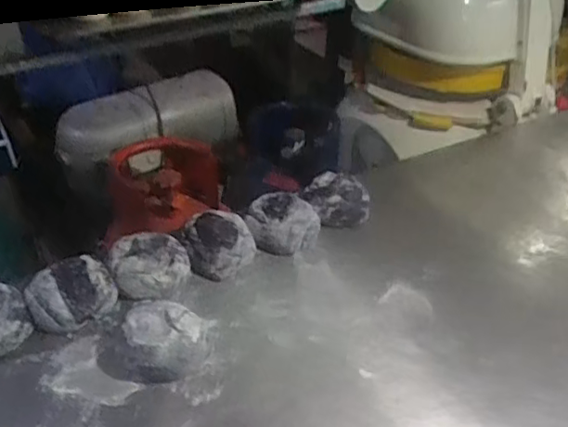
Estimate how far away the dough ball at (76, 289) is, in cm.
84.7
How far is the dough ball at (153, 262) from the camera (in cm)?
89.0
